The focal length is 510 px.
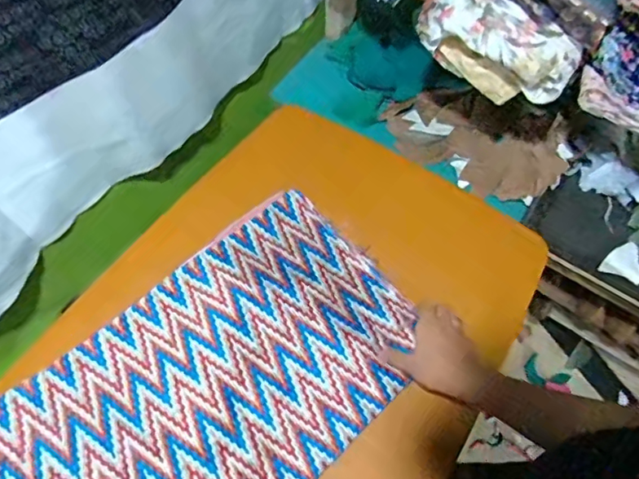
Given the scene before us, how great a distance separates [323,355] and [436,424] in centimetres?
14.7

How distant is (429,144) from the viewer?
90.8cm

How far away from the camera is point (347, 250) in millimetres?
702

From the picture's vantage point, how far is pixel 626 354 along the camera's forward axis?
117.5 centimetres

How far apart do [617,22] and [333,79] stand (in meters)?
0.53

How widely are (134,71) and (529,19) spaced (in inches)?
21.59

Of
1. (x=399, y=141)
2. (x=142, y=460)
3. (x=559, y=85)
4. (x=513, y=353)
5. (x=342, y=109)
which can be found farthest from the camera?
(x=513, y=353)

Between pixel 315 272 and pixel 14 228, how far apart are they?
1.381 ft

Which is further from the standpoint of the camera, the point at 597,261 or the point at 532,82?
the point at 597,261

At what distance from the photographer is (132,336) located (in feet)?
2.09

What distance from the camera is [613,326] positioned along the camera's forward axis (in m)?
1.01

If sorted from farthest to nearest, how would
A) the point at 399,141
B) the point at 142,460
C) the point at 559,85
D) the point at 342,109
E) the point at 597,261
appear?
1. the point at 342,109
2. the point at 399,141
3. the point at 597,261
4. the point at 559,85
5. the point at 142,460

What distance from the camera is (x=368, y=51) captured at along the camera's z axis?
99.3cm

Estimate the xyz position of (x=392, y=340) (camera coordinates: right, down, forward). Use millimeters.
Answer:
(89, 122, 625)

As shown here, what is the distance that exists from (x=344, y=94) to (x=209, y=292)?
53.3cm

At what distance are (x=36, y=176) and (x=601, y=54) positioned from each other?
0.77m

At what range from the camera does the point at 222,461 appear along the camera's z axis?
555 mm

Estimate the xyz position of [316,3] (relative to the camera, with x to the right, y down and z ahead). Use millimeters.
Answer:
(-5, -472, 1011)

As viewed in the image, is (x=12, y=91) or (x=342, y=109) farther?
(x=342, y=109)

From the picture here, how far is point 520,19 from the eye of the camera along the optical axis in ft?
2.02

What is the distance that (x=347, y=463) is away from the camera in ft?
1.86

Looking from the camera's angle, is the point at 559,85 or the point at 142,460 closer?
the point at 142,460

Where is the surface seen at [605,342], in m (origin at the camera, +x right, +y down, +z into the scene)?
(0.674, 0.241, 1.199)
